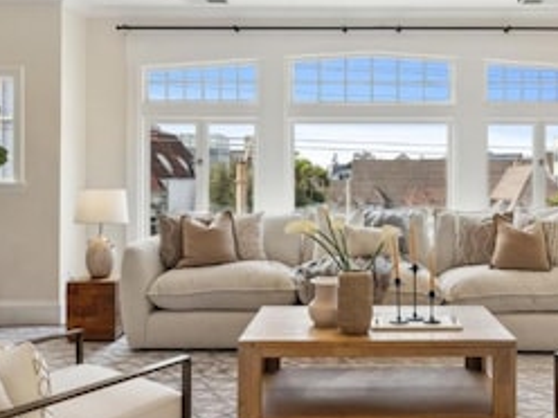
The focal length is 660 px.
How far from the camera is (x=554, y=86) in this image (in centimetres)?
578

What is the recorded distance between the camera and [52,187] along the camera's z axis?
5.72 meters

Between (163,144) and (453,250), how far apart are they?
9.51 ft

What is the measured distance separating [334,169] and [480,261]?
1793 millimetres

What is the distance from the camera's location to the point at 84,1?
19.4ft

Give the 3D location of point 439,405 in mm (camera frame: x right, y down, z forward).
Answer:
(800, 959, 3200)

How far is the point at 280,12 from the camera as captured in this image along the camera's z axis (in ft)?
19.5

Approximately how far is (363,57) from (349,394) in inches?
139

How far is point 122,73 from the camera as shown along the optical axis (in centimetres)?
619

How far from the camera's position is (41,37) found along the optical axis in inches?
225

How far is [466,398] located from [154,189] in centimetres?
389

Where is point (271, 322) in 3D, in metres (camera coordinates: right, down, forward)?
(-0.02, 0.59, 3.53)

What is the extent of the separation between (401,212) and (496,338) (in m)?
2.36

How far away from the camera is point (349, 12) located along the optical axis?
585cm

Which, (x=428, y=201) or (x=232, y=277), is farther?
(x=428, y=201)

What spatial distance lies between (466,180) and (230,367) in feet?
9.34

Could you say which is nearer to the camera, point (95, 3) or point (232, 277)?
point (232, 277)

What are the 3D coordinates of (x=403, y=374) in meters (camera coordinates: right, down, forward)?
(0.72, 0.93, 3.70)

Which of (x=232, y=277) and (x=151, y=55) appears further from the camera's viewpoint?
(x=151, y=55)

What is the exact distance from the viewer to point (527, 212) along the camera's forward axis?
5.36 metres

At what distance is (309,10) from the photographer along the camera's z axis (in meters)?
5.88
